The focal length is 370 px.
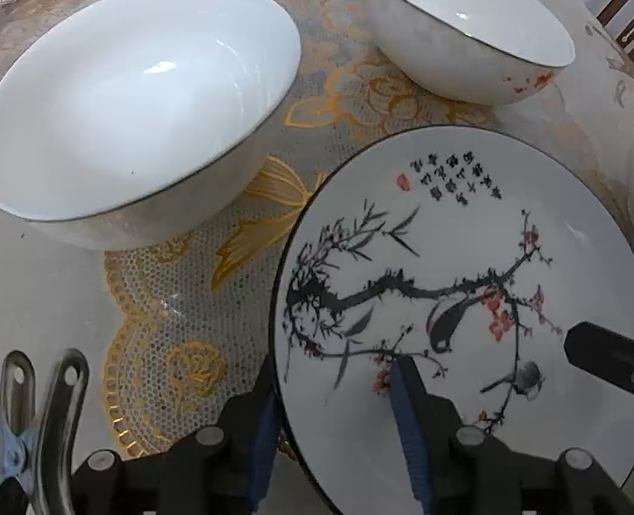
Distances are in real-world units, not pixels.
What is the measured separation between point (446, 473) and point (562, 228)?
0.463 ft

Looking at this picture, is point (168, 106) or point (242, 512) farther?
point (168, 106)

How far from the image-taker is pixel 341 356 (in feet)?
0.41

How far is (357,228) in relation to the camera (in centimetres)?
13.9

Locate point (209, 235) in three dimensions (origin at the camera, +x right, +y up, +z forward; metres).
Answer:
(-0.045, 0.009, 0.148)

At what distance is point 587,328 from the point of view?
0.12 meters

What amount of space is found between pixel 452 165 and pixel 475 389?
0.10m

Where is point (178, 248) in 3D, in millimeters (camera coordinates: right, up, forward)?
(-58, 4, 145)

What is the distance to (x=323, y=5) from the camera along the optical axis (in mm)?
226

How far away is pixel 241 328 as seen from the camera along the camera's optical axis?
13.6 centimetres

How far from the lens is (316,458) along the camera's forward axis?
9.5 cm

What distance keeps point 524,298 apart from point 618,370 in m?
0.06

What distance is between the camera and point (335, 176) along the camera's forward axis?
12.5 centimetres

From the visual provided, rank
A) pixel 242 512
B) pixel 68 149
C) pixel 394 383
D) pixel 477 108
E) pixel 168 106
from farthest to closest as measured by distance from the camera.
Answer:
pixel 477 108, pixel 168 106, pixel 68 149, pixel 394 383, pixel 242 512

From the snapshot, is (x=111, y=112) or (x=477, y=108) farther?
(x=477, y=108)

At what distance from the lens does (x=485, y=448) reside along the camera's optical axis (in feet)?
0.22

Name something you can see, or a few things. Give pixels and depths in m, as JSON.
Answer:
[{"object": "bird", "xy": [445, 326], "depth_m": 0.134}, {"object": "large white bowl", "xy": [135, 101], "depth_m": 0.149}]

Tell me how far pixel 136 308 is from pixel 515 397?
157 millimetres
